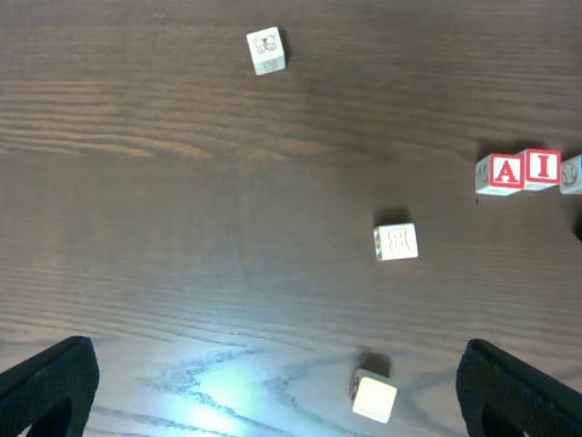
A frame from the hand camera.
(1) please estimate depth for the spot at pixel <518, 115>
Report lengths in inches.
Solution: Looks like 15.2 in.
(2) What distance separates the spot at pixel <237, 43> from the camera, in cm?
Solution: Its depth is about 40.5 cm.
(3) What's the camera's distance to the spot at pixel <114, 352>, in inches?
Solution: Around 14.6 in.
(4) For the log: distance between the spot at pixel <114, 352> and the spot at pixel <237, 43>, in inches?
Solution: It's about 13.1 in.
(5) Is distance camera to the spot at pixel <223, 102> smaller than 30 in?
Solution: Yes.
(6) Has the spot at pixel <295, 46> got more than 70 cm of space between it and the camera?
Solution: No.
